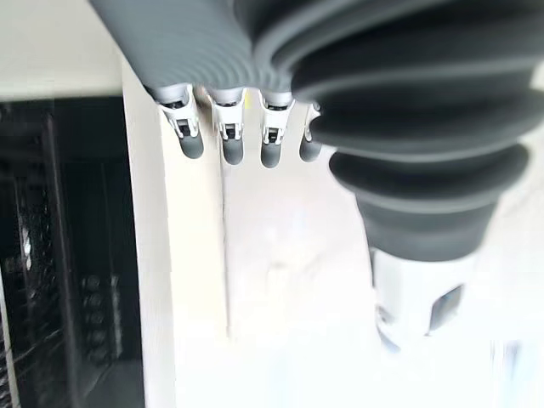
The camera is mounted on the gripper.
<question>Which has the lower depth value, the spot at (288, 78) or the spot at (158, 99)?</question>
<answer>The spot at (288, 78).</answer>
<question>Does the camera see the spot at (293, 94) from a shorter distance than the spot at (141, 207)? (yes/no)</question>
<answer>Yes.</answer>
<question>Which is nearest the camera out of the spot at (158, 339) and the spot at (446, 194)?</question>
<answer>The spot at (446, 194).</answer>
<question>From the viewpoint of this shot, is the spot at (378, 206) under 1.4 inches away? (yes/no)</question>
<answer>No.</answer>
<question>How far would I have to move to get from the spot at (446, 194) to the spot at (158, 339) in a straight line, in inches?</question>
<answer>14.1 inches.</answer>
